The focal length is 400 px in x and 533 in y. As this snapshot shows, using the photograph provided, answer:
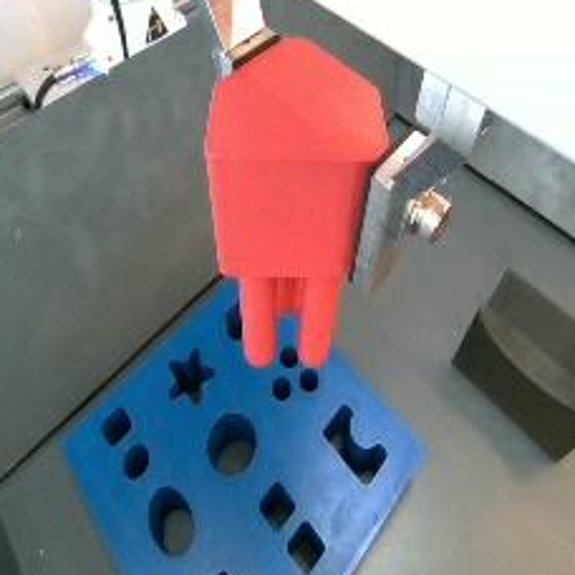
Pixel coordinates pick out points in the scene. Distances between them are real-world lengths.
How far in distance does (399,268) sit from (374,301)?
5.3 cm

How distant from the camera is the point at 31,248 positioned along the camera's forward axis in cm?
37.3

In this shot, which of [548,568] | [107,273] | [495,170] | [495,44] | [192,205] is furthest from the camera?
[495,170]

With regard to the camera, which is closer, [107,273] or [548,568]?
[548,568]

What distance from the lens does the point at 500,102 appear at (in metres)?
0.069

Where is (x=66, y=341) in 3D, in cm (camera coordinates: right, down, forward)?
(-22.3, 4.1, 39.4)

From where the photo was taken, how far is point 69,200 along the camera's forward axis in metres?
0.392

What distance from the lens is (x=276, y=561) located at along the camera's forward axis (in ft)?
0.980

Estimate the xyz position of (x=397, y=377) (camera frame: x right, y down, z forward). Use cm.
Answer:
(11.8, 7.2, 42.7)

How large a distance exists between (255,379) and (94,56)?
457 millimetres

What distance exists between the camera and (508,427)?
40.1 cm

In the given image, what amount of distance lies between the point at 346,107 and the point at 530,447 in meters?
0.383

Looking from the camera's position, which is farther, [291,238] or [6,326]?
[6,326]

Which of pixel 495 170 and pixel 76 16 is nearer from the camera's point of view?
pixel 495 170

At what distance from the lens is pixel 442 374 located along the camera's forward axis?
42.8 cm

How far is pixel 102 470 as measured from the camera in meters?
0.329

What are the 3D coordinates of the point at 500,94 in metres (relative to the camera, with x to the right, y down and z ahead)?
(0.037, -0.025, 0.069)

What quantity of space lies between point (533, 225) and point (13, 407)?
0.632 meters

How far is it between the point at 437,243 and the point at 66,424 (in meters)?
0.458

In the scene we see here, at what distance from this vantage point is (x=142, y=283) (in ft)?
1.426

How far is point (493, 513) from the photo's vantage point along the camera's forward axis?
0.362 m

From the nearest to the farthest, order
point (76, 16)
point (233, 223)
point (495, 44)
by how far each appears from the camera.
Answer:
point (495, 44), point (233, 223), point (76, 16)

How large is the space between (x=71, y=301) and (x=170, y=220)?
12.1 centimetres
